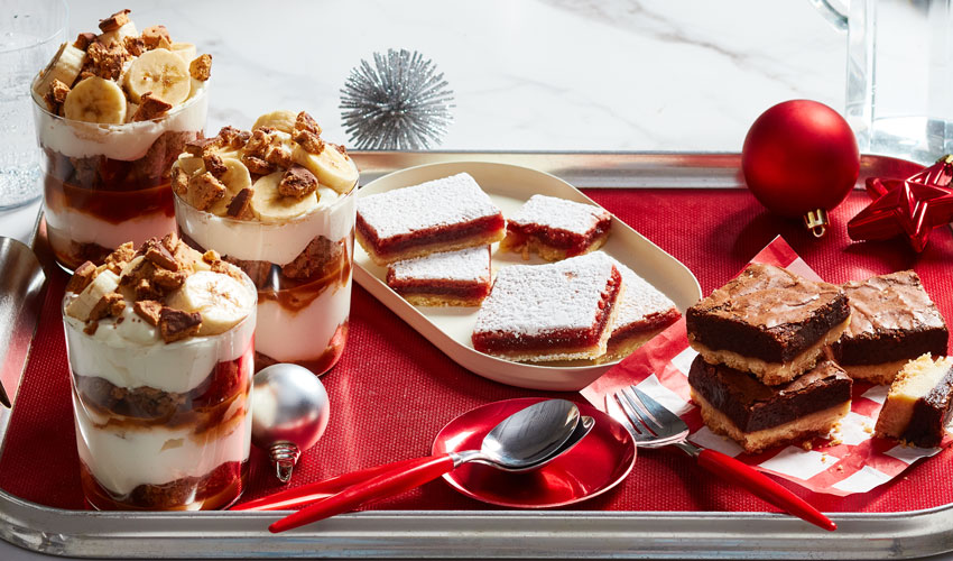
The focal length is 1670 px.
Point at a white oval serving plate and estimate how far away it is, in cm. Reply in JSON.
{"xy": [462, 320], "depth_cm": 88.2}
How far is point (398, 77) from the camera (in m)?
1.013
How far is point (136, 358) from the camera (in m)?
0.681
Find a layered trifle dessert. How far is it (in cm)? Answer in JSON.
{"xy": [162, 377], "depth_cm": 68.7}
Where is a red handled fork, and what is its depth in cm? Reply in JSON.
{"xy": [720, 465], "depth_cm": 75.5}
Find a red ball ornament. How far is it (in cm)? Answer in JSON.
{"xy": [801, 161], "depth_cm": 93.1}
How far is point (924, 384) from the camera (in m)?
0.795
